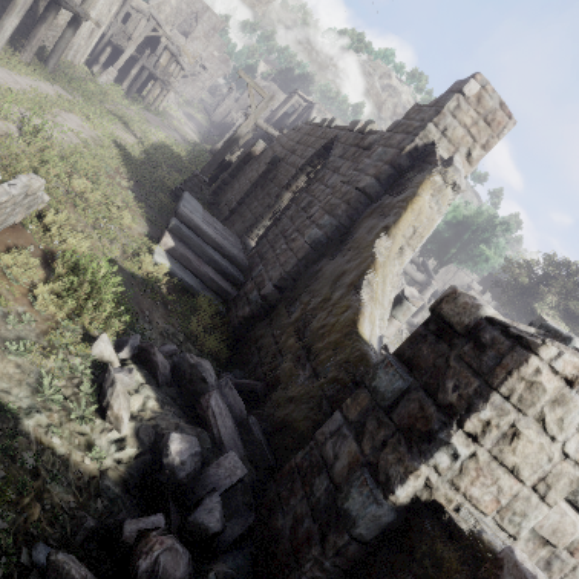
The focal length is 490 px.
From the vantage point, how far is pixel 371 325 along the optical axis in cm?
761

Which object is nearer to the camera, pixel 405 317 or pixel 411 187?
pixel 411 187

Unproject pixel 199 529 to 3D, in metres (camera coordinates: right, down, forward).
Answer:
(-0.93, 2.33, 5.26)

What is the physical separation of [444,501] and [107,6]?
27.8 meters

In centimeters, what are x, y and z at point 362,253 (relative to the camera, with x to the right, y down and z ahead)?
(119, -67, 850)

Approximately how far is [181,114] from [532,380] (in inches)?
2250

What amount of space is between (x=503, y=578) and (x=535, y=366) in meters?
1.53

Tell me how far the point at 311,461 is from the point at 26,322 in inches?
146

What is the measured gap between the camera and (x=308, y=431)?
655 centimetres

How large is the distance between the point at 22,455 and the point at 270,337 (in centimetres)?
499

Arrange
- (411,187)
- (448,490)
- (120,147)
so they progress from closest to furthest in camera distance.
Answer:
(448,490) < (411,187) < (120,147)

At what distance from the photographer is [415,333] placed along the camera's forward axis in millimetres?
5628

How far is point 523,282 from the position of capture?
97.5 ft

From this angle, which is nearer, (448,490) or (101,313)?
(448,490)

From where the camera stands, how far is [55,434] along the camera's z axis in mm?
5106

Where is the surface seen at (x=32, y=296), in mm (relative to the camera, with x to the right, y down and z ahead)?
(-3402, 80, 6223)

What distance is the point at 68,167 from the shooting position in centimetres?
998

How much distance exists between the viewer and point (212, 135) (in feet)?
203

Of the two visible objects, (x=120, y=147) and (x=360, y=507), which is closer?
(x=360, y=507)

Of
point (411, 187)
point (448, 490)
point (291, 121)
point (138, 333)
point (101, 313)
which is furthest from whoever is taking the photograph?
point (291, 121)

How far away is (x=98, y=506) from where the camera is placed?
16.3 feet

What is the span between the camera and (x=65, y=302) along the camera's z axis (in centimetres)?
656

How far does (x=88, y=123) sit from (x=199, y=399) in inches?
431
